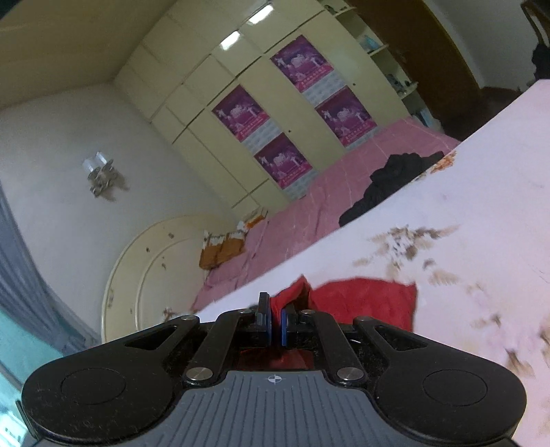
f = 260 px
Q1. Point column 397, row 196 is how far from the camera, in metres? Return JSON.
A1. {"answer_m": 0.535}

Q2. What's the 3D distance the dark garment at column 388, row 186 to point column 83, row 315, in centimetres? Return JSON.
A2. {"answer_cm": 168.1}

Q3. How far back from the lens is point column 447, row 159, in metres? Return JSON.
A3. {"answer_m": 0.483}

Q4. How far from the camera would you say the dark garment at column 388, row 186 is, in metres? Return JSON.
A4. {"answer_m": 0.953}

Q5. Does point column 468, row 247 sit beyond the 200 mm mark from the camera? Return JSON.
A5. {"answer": true}

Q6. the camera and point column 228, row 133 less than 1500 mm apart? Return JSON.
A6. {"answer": false}

